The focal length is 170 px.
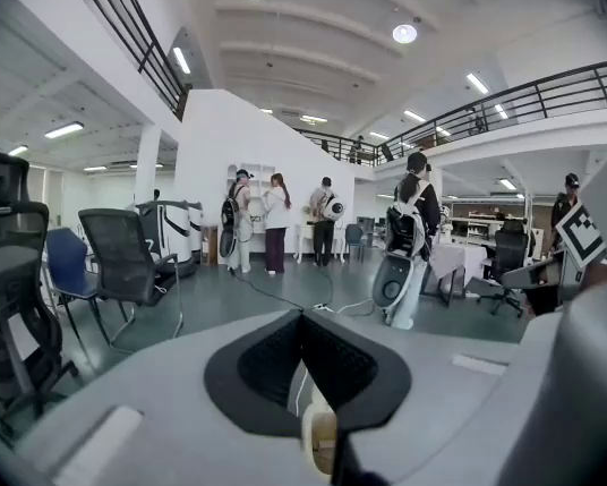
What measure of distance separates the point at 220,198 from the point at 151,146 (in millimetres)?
1559

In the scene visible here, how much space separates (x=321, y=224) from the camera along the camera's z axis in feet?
10.524

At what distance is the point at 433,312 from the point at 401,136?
208.89 inches

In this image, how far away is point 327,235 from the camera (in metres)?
3.234

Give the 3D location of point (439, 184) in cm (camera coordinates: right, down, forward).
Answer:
(337.5, -137.9, 342.7)

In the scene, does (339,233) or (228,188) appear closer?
(228,188)

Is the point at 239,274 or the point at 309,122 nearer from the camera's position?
the point at 239,274

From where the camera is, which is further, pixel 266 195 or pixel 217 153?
pixel 217 153

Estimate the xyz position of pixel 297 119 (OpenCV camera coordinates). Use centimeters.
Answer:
(-27.5, -597.8, 707.4)

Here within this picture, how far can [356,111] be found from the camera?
20.835 ft

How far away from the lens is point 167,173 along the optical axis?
441.3 cm

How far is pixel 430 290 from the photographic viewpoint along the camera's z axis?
7.365 feet

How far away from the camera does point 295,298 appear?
6.630 ft

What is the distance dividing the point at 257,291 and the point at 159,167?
5322mm

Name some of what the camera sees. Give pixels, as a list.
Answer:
- bin (321, 438)

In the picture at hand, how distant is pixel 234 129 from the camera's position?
2.933m

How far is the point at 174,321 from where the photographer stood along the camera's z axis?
1.268 m

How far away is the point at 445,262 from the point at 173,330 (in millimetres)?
2840
